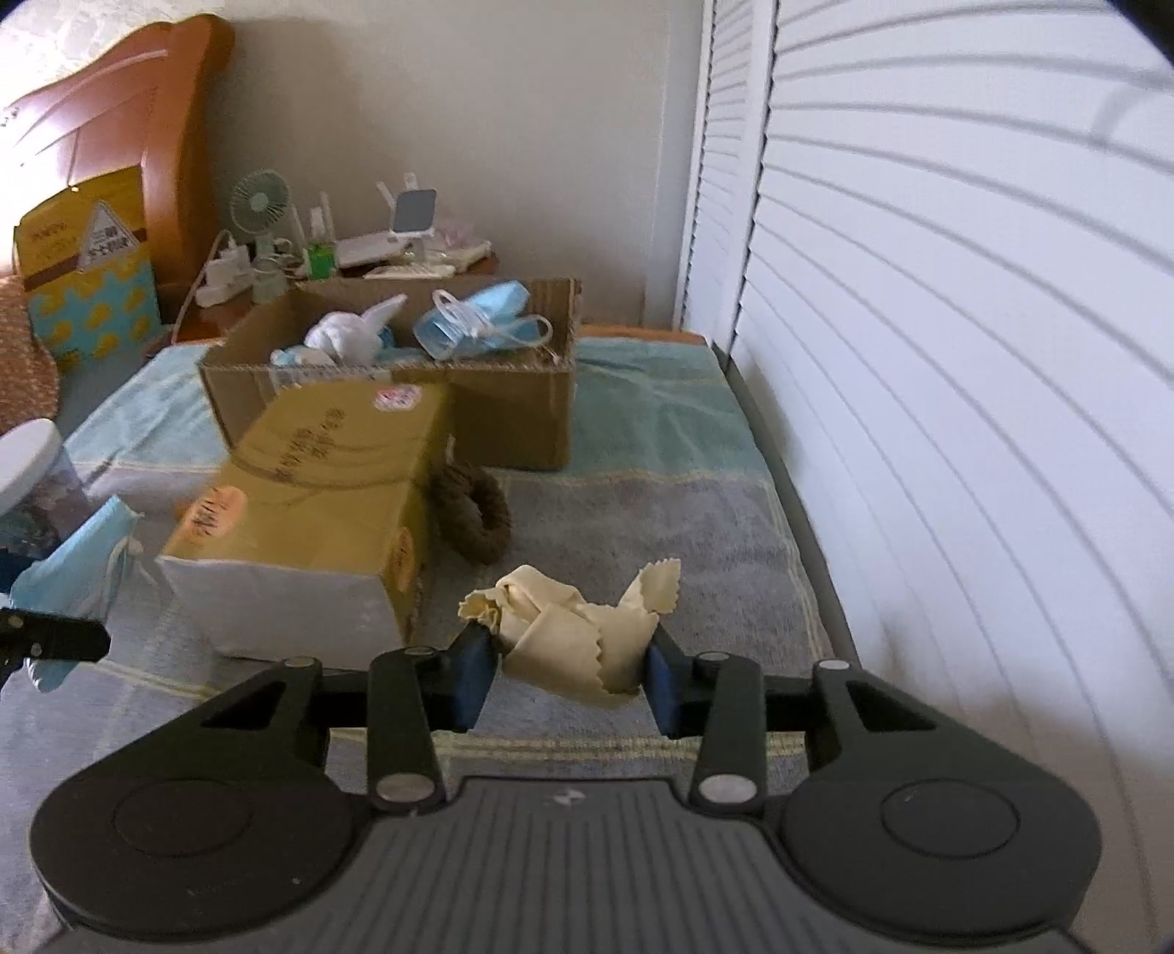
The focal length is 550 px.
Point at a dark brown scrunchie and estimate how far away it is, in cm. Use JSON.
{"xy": [475, 531], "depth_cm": 22.9}
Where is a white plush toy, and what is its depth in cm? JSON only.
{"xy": [344, 336], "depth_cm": 29.8}
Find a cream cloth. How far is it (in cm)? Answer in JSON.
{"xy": [572, 647], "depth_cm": 11.7}
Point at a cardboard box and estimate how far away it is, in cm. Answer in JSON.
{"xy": [511, 398], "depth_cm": 26.9}
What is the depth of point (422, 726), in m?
0.070
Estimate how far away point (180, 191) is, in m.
0.627
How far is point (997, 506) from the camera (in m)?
0.135
